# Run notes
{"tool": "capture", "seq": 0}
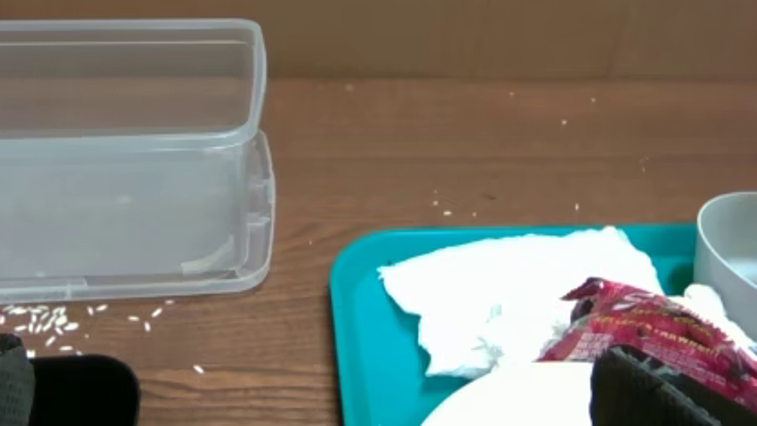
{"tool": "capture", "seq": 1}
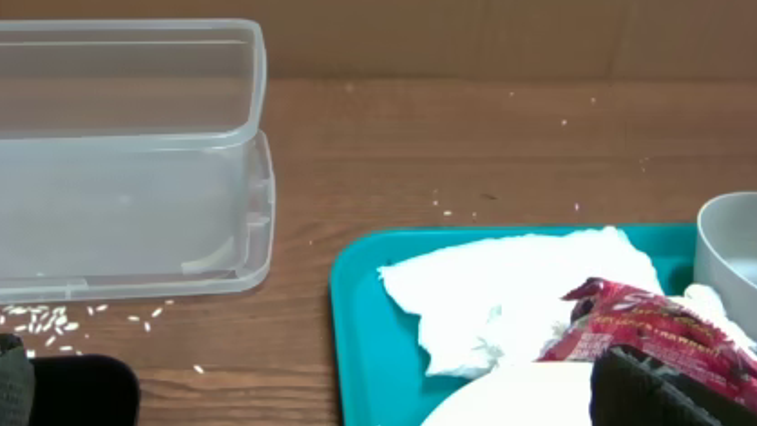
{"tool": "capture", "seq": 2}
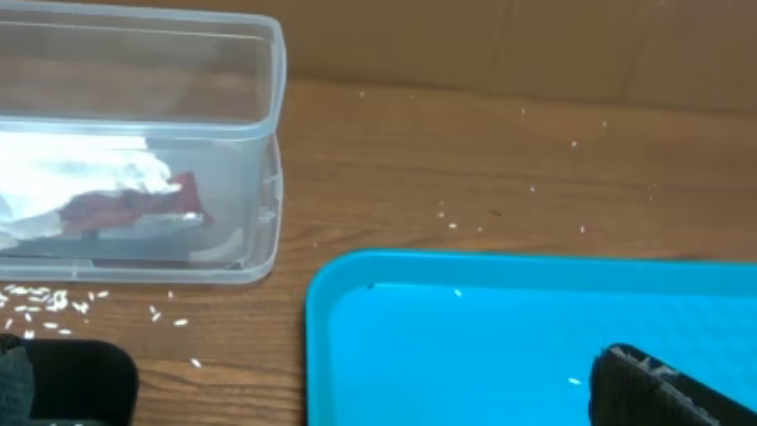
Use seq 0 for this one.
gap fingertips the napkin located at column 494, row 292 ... 0.257 m
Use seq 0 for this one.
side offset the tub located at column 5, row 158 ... left 0.148 m
